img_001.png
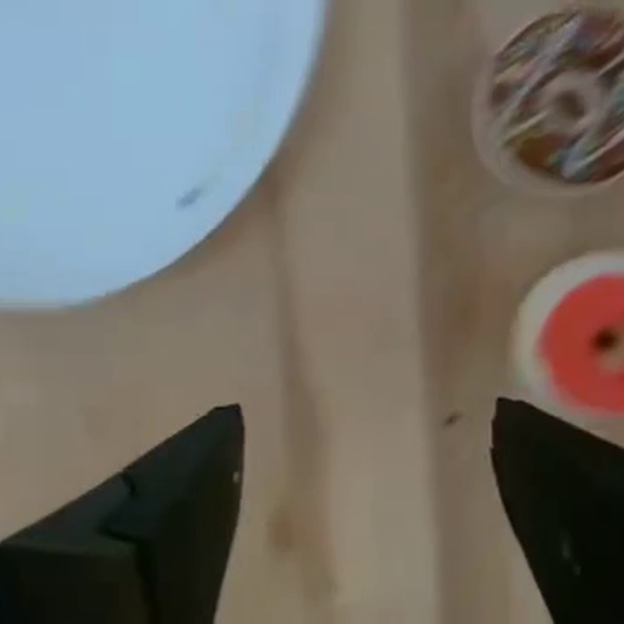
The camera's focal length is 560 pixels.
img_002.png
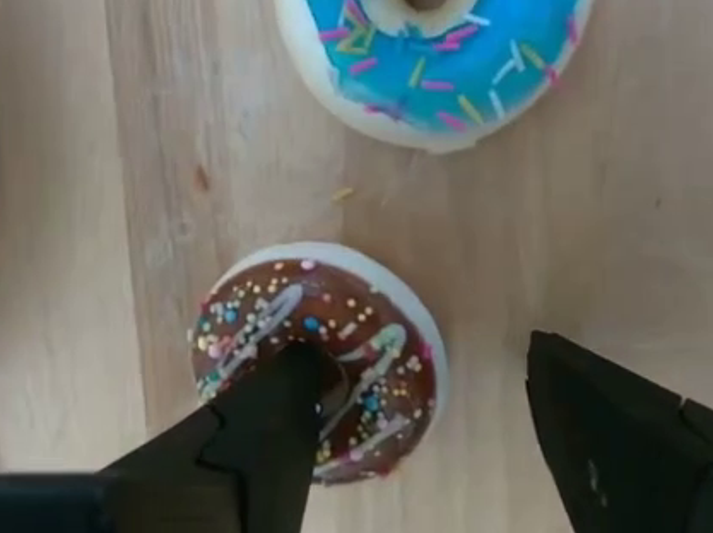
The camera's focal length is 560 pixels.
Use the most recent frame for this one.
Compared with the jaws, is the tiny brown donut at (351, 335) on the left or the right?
Left.
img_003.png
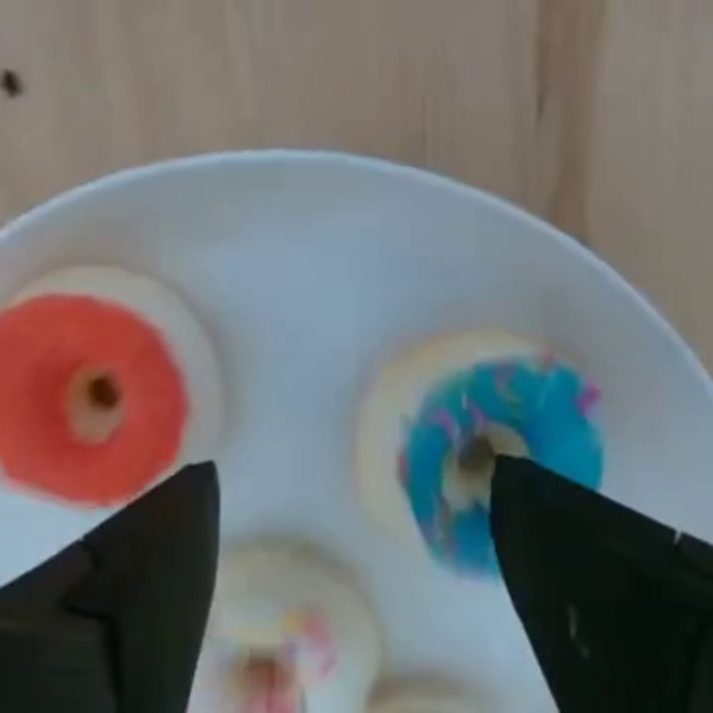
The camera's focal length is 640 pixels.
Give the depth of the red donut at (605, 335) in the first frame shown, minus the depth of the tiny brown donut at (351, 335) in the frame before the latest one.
0.065 m.
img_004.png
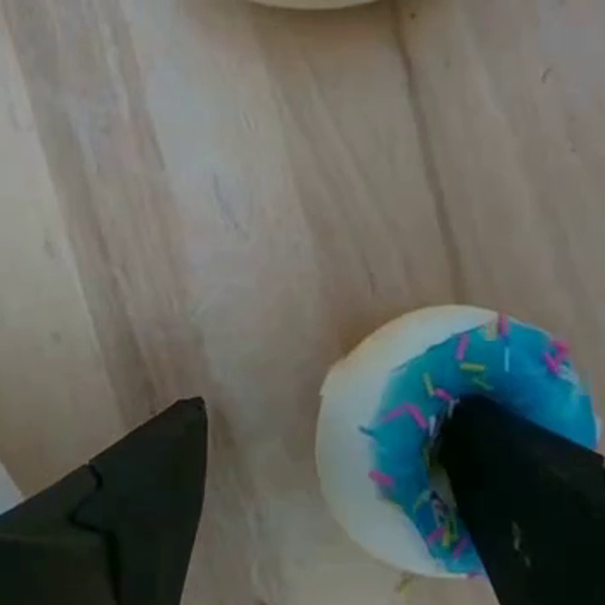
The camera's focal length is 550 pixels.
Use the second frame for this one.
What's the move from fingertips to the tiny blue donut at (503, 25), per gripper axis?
Right 0.009 m, up 0.059 m, back 0.011 m.
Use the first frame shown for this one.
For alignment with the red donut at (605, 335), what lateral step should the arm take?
Right 0.073 m.
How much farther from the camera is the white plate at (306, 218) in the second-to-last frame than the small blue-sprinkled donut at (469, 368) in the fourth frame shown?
0.038 m.
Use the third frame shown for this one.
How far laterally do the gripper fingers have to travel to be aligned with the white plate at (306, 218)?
Left 0.007 m.
